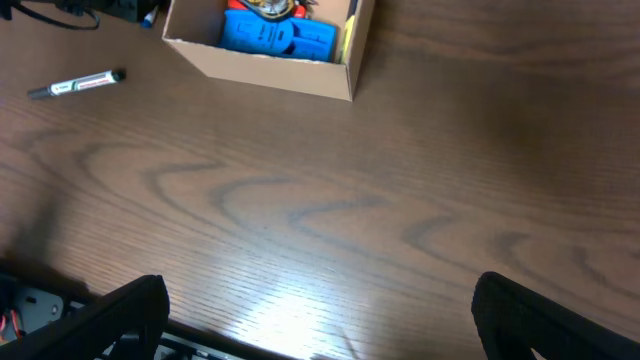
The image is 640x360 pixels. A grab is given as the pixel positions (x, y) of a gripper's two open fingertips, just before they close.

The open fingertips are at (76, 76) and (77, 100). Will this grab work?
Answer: Yes

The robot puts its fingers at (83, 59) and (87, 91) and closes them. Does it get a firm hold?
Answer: No

